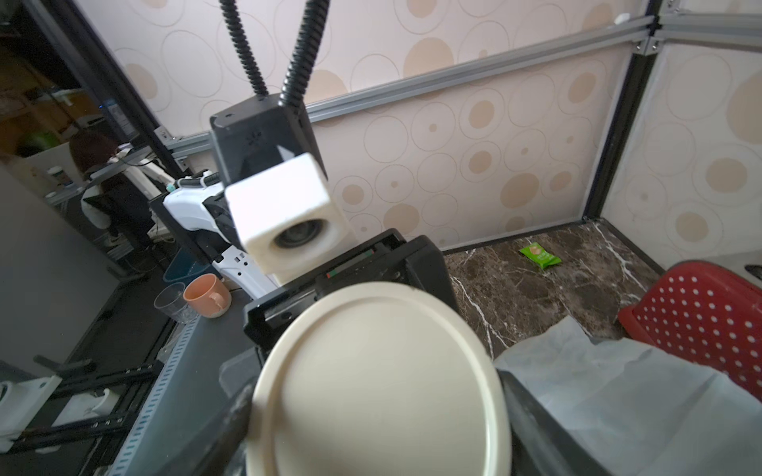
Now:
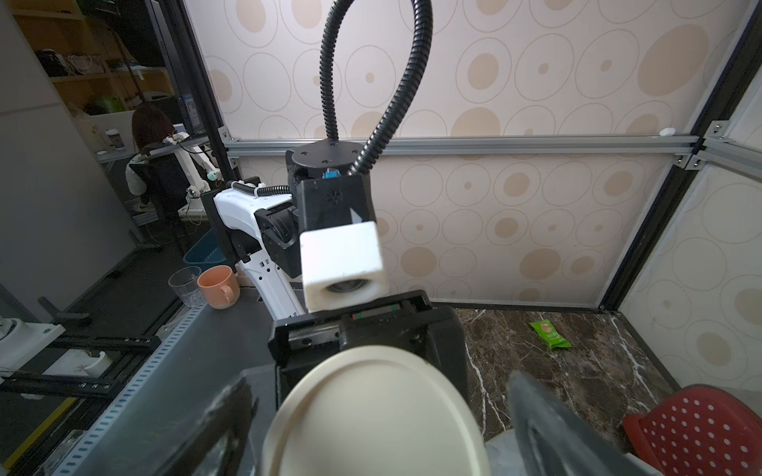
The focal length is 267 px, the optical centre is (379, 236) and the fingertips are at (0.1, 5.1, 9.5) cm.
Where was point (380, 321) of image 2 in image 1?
[356, 270]
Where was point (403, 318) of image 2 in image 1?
[379, 260]
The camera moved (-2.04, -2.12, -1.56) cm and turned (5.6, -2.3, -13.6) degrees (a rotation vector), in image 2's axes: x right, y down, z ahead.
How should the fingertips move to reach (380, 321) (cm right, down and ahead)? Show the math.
Match in image 1: (356, 270)
Lens distortion: small
Corrected for the turn = (356, 270) rotated by (-5.6, 2.3, 13.6) degrees = (356, 291)
Disparity in y = 291 - 321 = -30 px
Pixels from centre = 291 - 236 = 55 px
Depth = (focal length * move down - pixels from centre * move ahead) / disparity = (267 * (-2.12) - 55 * (-1.56)) / (-30) = (-566.04 - (-85.8)) / (-30) = -480.24 / (-30) = 16.0 cm
Right of the camera ~ 0.1 cm
Down from the camera ~ 4.7 cm
From the fingertips = (right, down, depth) - fingertips = (0.1, 4.7, 16.0) - (0.1, 5.1, 9.5) = (0.0, -0.4, 6.5) cm
Between the fingers? no
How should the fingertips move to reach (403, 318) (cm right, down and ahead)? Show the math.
Match in image 1: (379, 260)
Lens distortion: small
Corrected for the turn = (379, 260) rotated by (-5.6, 2.3, 13.6) degrees = (381, 287)
Disparity in y = 287 - 318 = -31 px
Pixels from centre = 287 - 236 = 51 px
Depth = (focal length * move down - pixels from centre * move ahead) / disparity = (267 * (-2.12) - 51 * (-1.56)) / (-31) = (-566.04 - (-79.56)) / (-31) = -486.48 / (-31) = 15.7 cm
Right of the camera ~ 1.4 cm
Down from the camera ~ 4.5 cm
From the fingertips = (right, down, depth) - fingertips = (1.4, 4.5, 15.7) - (0.1, 5.1, 9.5) = (1.3, -0.6, 6.2) cm
Between the fingers? no
